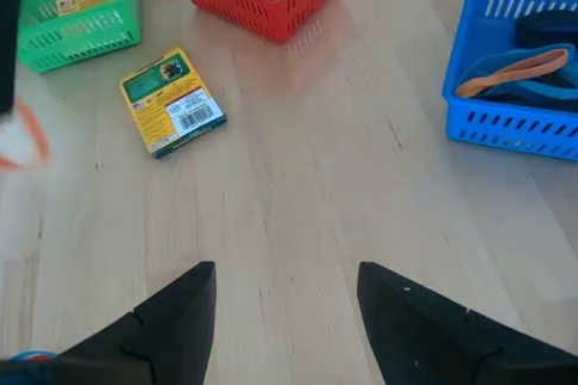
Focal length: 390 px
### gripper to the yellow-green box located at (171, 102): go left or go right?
Left for the yellow-green box located at (171, 102).

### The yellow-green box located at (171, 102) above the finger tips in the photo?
Yes.

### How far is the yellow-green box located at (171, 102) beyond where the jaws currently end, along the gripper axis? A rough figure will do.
About 27 centimetres.

